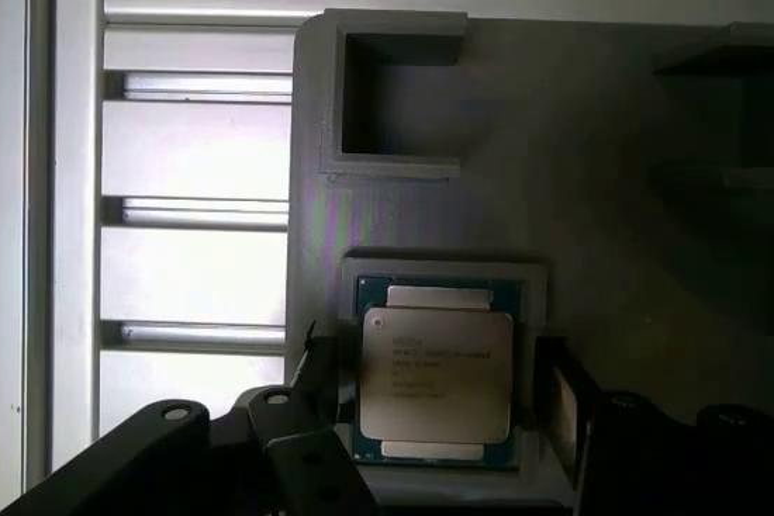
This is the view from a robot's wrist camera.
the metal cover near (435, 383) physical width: 4.2 centimeters
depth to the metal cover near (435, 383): 15.3 centimeters
